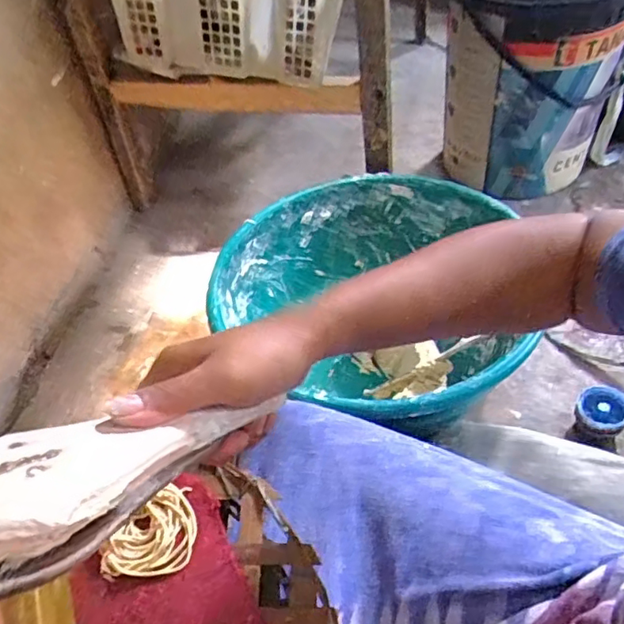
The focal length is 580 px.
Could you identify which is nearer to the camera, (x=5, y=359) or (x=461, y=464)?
(x=461, y=464)

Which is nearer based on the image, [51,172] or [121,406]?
[121,406]

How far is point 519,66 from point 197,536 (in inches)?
32.80

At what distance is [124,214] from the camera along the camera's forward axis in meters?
1.13

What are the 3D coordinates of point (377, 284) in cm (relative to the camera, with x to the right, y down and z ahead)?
(4.1, -1.7, 36.9)

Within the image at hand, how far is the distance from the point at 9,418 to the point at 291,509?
514 mm

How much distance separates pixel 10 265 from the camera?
2.815 ft

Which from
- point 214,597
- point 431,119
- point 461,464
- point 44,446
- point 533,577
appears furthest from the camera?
point 431,119

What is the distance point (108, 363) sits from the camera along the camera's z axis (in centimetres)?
92.5

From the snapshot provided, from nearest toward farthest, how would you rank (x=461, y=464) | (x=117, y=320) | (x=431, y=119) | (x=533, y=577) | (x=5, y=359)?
1. (x=533, y=577)
2. (x=461, y=464)
3. (x=5, y=359)
4. (x=117, y=320)
5. (x=431, y=119)

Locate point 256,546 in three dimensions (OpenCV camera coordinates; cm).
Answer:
(-4.0, 17.1, 41.5)

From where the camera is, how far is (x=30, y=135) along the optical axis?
87.1cm

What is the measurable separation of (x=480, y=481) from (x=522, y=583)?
0.324 ft

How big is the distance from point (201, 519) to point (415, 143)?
1.04 m

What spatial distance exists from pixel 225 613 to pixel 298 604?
0.05m

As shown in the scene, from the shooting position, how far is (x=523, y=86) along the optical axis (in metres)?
0.93

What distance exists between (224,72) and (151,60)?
0.11 meters

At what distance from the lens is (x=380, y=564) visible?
48.0 cm

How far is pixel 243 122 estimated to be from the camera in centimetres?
134.4

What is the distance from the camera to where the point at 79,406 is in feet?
2.81

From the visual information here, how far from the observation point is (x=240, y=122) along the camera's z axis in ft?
4.43

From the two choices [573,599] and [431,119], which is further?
[431,119]

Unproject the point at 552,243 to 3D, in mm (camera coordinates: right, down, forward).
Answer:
(166, -47, 404)
